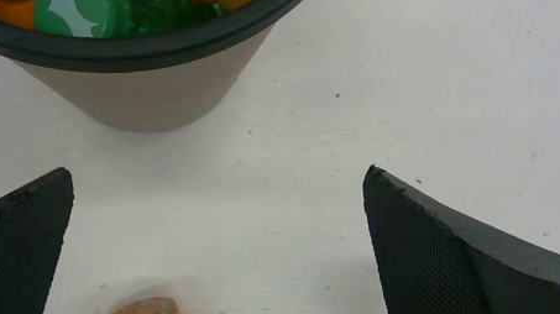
Q: What horizontal direction in the frame should the bin @ (x=155, y=83) be shifted so that it lines up with the gripper?
A: right
Q: in the photo, does the green cap @ (x=78, y=5) have to go down or up to get to the bin @ (x=155, y=83)?
A: down
Q: what side of the gripper is the green cap @ (x=78, y=5) on, horizontally speaking, in this image?
A: left
Q: Moving forward 3 cm, would the gripper's fingertips stop short of the green cap @ (x=78, y=5)?
A: yes
Q: Does a 20 cm forward stroke of the gripper carry the fingertips past the bin @ (x=155, y=83)?
A: yes
